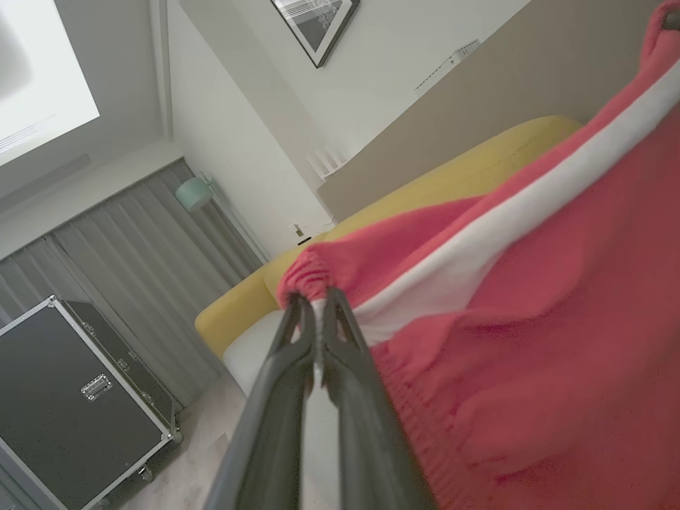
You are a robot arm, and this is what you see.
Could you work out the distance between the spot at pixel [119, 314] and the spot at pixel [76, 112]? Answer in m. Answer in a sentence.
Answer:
A string stretched from the spot at pixel [119, 314] to the spot at pixel [76, 112] would measure 1.674 m.
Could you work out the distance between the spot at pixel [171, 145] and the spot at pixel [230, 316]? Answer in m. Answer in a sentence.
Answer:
A string stretched from the spot at pixel [171, 145] to the spot at pixel [230, 316] would measure 1.950 m.
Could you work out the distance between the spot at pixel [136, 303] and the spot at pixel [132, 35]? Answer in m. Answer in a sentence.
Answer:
A string stretched from the spot at pixel [136, 303] to the spot at pixel [132, 35] would measure 2.124 m.
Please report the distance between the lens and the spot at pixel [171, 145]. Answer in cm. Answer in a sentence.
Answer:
The z-distance from the camera to the spot at pixel [171, 145] is 337.1 cm.
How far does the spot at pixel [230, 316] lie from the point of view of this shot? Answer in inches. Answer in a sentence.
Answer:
The range from the camera to the spot at pixel [230, 316] is 101.4 in.
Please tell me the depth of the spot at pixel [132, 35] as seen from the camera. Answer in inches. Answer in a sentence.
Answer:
In this image, the depth of the spot at pixel [132, 35] is roughly 84.4 in.
